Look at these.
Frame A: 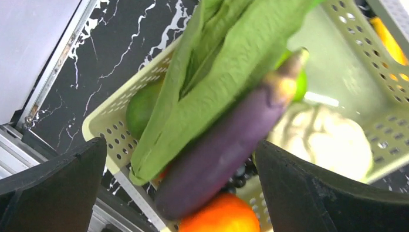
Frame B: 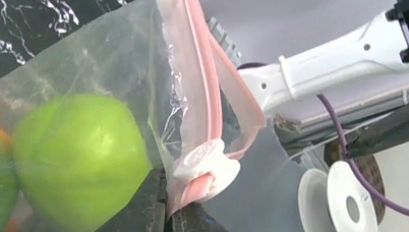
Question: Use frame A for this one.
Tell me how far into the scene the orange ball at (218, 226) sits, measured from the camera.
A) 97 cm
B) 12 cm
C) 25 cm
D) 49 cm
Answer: C)

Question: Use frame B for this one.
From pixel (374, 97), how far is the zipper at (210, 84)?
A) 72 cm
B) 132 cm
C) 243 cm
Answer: A)

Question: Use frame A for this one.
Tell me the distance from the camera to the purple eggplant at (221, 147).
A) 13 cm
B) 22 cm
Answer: B)

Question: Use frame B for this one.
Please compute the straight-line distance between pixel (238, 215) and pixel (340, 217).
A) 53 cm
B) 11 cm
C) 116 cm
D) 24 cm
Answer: D)

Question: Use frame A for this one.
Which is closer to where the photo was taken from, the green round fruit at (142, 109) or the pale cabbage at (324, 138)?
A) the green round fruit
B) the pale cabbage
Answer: B)

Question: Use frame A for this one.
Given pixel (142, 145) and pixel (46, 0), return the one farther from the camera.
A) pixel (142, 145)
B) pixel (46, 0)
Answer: B)

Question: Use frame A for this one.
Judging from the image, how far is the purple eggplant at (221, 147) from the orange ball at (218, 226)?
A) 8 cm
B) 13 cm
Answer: A)

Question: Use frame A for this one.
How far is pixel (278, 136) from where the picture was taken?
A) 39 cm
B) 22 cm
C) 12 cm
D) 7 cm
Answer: B)

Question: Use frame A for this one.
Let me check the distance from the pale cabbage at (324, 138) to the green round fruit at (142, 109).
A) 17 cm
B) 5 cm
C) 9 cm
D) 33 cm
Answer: A)

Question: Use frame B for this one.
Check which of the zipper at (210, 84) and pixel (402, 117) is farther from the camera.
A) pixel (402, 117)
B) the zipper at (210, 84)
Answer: A)

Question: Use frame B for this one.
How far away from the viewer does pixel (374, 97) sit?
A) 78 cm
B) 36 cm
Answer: A)

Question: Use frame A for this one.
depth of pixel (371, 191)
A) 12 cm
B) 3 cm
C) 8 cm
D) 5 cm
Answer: C)

